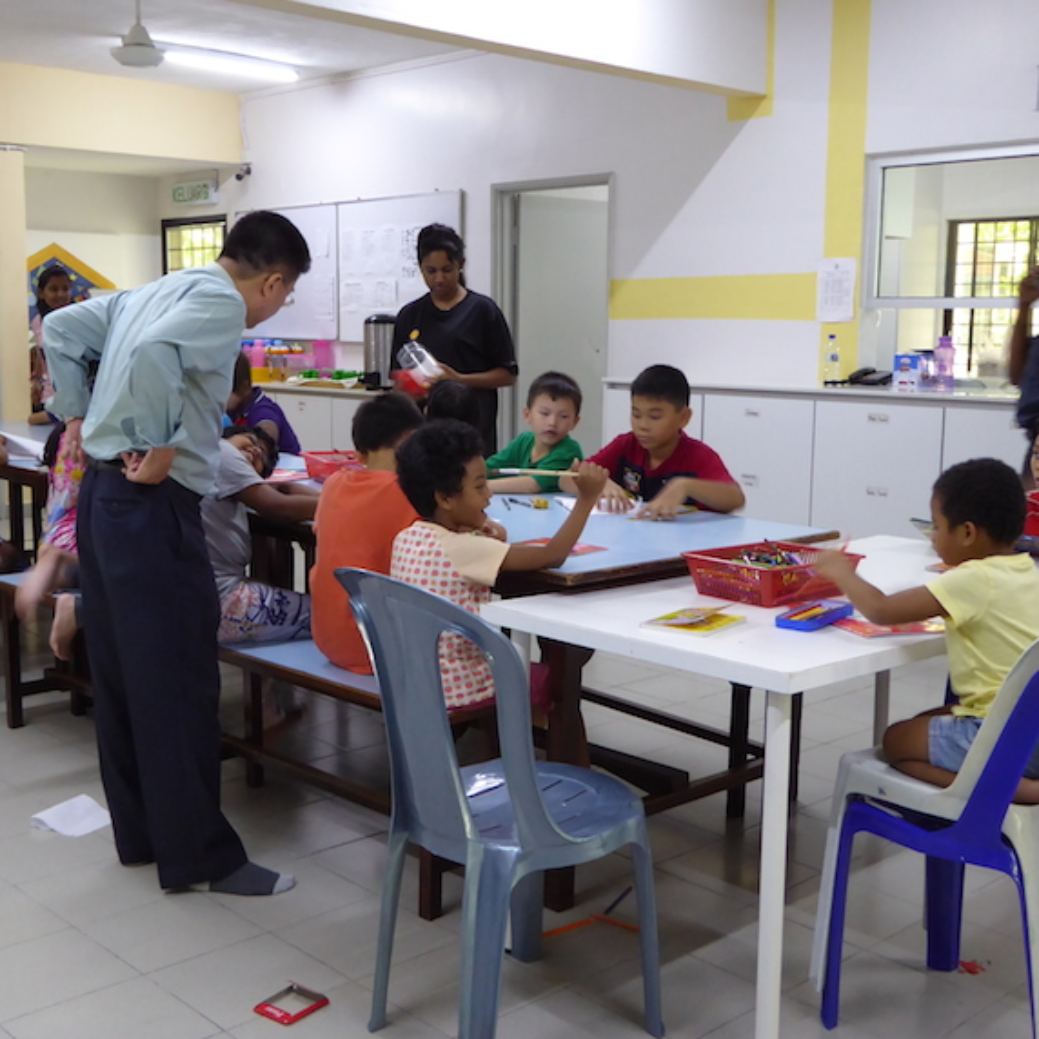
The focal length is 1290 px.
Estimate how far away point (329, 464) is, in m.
3.96
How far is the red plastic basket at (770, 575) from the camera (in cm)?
241.0
